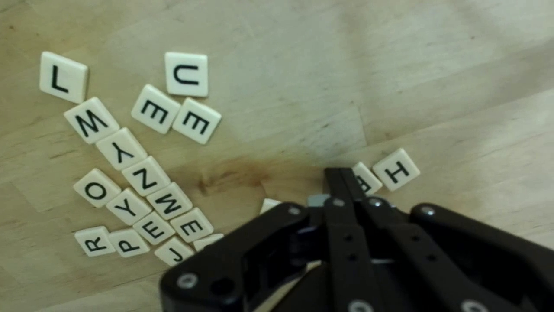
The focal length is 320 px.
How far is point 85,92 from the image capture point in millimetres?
152

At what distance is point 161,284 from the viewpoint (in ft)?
0.269

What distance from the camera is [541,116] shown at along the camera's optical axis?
16.0cm

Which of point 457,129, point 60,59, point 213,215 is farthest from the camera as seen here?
point 213,215

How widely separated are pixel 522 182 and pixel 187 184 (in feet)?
0.615

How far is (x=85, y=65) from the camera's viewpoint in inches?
5.77

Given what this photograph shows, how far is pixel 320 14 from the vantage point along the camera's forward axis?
137 mm

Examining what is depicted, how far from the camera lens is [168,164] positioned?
17.1 centimetres

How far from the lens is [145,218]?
0.601 feet

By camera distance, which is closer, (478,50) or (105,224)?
(478,50)

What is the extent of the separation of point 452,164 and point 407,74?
0.059 metres

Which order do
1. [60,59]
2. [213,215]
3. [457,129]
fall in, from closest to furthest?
[60,59]
[457,129]
[213,215]

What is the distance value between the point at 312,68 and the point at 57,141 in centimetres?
13.6

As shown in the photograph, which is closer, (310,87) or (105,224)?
(310,87)

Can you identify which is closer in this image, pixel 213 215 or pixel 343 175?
pixel 343 175

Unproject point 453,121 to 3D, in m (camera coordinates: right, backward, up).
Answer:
(0.088, -0.161, 0.018)

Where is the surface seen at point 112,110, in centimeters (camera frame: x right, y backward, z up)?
(-8.2, -15.7, 2.3)

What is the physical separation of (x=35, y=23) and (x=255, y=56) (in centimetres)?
9.6

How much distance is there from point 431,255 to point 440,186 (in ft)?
0.334

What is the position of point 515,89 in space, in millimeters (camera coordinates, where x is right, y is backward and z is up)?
(114, -153, 33)

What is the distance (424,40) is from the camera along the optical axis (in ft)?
0.468

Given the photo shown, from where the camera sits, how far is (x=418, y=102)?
15.6 cm

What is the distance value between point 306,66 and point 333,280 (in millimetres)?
101
